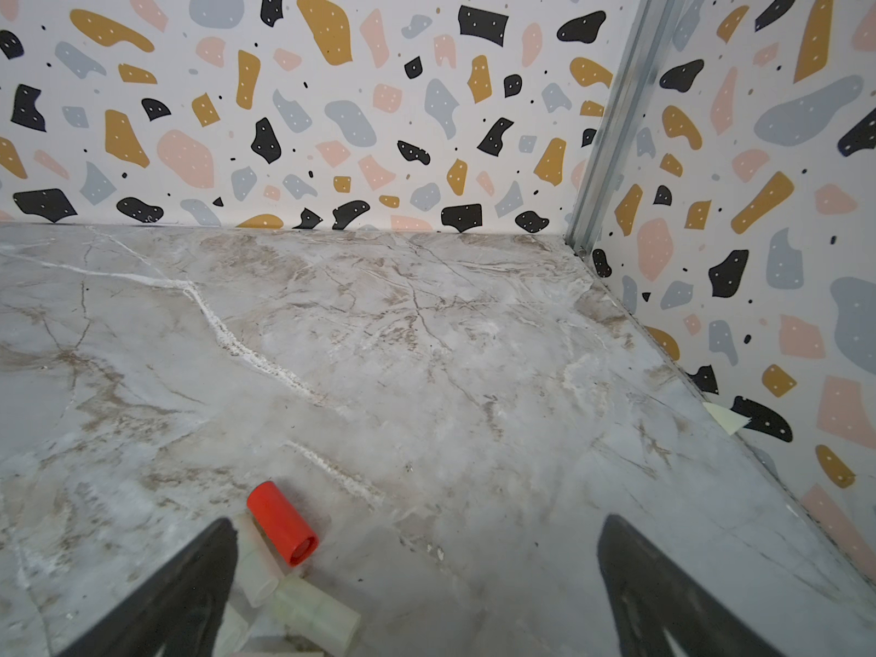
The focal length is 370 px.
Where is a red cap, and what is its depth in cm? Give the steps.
Pixel: (281, 523)
Endpoints: (254, 489), (308, 557)
Apparent size = sqrt((308 - 254)^2 + (557 - 489)^2) = 87 px
Actual size ≈ 4.1 cm
Depth = focal length * actual size / apparent size = 370 * 4.1 / 87 = 17.4 cm
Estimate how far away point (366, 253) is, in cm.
40.6
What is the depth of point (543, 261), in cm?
42.3
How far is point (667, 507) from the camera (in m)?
0.210
